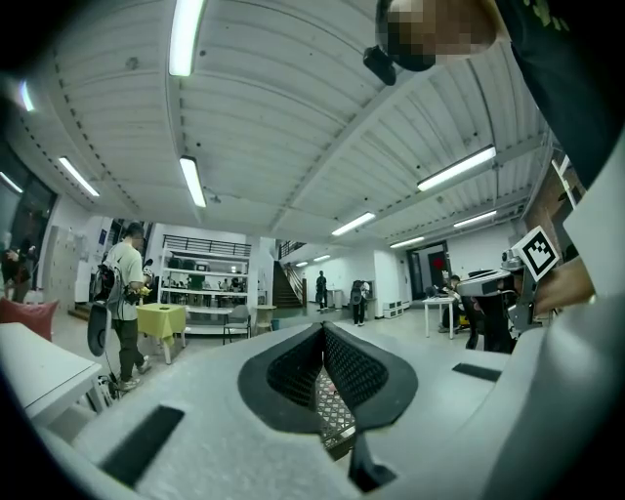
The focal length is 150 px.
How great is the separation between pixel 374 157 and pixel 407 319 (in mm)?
4382

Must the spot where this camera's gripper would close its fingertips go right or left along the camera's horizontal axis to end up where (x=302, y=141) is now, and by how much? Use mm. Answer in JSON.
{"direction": "left", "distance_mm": 208}

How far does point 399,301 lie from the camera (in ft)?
15.603

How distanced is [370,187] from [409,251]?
4.685 m

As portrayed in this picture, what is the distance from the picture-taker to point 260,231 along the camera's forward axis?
12.840 ft

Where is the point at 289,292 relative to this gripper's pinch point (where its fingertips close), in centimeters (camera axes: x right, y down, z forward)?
(-114.9, 159.6, 555.3)

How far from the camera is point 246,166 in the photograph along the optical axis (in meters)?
1.890

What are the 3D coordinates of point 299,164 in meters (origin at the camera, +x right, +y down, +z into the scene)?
(-0.278, -1.254, 1.961)

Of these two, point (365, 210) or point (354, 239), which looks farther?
point (354, 239)

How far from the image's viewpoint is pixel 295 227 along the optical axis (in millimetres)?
4158

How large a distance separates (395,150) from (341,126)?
0.851m

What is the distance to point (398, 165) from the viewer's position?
6.333 feet

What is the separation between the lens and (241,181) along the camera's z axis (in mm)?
2191

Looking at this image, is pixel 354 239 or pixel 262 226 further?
pixel 354 239

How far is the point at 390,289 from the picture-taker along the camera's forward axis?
491.3cm

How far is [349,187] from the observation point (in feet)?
8.233

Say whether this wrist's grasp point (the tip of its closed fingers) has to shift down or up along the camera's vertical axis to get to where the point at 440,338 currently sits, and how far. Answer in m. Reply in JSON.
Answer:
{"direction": "down", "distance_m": 1.620}

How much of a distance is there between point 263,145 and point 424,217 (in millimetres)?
4196

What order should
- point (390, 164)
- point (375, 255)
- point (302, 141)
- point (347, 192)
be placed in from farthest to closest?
point (375, 255) → point (347, 192) → point (390, 164) → point (302, 141)

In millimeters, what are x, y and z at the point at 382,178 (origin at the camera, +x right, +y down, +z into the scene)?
(1078, -1231, 2247)

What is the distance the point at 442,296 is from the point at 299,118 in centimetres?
392.5

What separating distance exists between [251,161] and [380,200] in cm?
252.8

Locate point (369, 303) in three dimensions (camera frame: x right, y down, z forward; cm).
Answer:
(170.4, 175.3, 464.9)

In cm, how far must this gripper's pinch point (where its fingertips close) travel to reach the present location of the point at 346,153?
220.0

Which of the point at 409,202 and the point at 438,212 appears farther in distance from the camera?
the point at 438,212

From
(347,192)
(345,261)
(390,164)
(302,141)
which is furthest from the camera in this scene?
(345,261)

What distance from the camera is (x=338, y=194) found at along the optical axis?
2.750 meters
